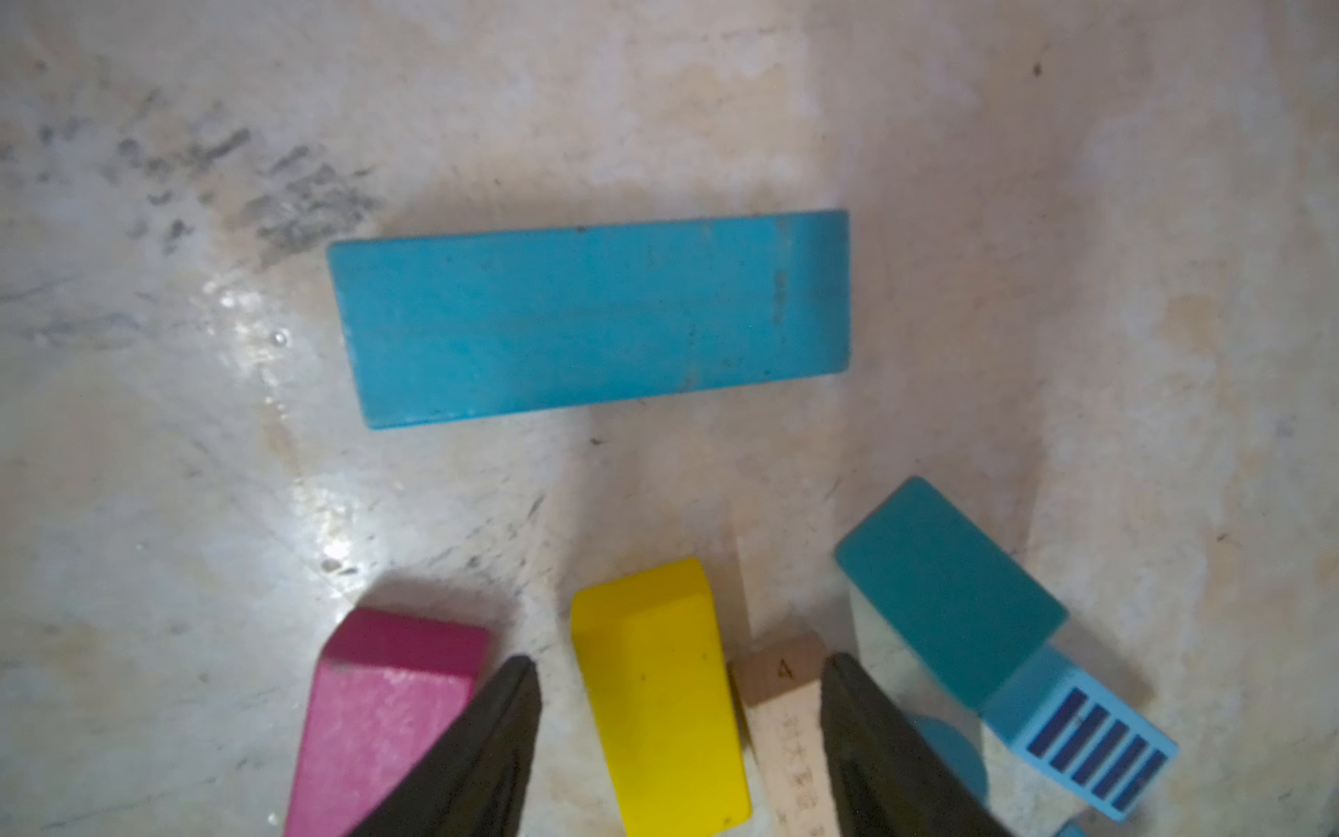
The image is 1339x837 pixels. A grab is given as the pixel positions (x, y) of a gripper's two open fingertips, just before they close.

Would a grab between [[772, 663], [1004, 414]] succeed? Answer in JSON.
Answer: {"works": false, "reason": "slips"}

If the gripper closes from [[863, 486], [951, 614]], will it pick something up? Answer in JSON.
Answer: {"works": false, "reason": "slips"}

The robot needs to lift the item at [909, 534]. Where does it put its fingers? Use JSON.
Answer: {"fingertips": [[842, 647], [1004, 497]]}

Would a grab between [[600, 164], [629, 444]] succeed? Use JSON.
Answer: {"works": true}

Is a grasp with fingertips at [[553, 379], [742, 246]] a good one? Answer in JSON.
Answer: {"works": false, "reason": "too_narrow"}

